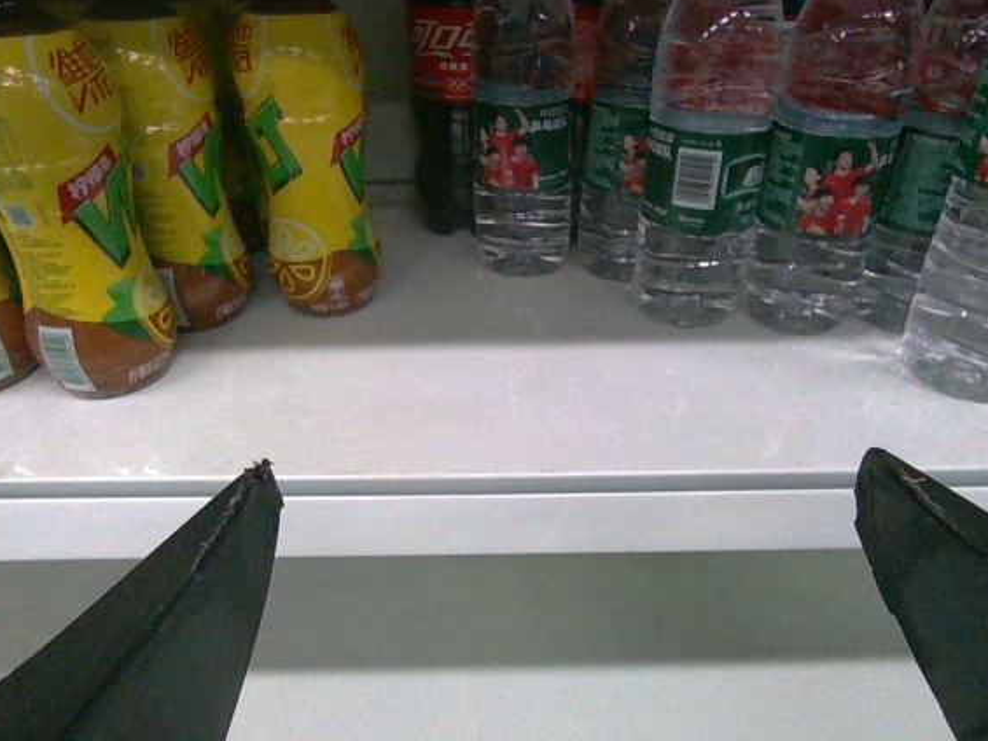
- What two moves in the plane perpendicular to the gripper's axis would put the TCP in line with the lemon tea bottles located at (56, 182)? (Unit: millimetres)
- Move the gripper 196 mm to the left and 22 mm down.
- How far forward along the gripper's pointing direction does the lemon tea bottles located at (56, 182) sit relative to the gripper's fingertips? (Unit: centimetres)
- The lemon tea bottles located at (56, 182): 21.5 cm.
